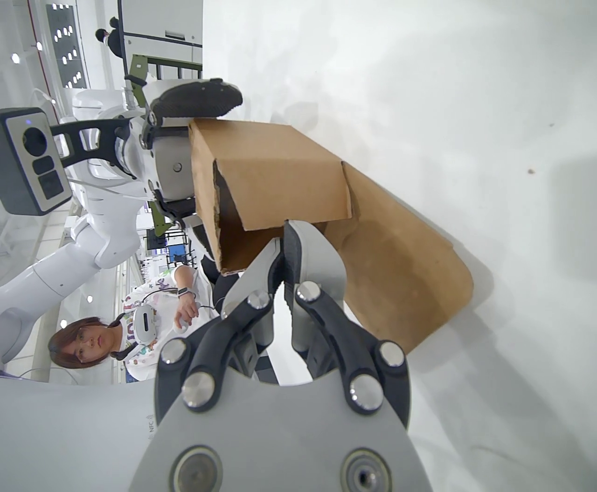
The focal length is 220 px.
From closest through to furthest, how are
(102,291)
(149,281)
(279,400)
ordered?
(279,400)
(149,281)
(102,291)

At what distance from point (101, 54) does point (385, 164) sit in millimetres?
6798

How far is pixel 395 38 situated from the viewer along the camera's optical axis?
0.093m

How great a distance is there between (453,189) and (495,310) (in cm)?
4.7

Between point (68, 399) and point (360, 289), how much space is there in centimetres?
50.7

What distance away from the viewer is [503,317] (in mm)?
73

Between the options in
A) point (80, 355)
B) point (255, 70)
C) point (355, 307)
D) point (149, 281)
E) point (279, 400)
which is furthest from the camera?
point (149, 281)

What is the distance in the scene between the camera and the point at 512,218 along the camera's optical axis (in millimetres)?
68

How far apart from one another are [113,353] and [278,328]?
3.187 feet

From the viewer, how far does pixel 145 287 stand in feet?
3.162

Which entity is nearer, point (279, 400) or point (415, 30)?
point (279, 400)

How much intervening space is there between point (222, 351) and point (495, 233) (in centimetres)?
9.8

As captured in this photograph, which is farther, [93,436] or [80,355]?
[80,355]

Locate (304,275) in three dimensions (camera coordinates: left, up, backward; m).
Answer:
(-0.004, -0.016, -0.087)

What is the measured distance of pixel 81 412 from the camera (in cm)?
31.3

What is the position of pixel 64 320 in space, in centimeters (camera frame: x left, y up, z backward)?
(435.5, -163.0, -384.0)

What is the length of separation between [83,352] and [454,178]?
1.192m

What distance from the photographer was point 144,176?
7.92 inches

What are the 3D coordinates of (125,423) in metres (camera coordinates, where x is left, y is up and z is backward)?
(0.283, -0.316, -0.336)

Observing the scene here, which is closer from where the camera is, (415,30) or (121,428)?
(415,30)

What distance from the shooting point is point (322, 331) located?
7.2cm

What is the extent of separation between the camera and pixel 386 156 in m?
0.109

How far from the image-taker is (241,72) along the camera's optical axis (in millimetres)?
257
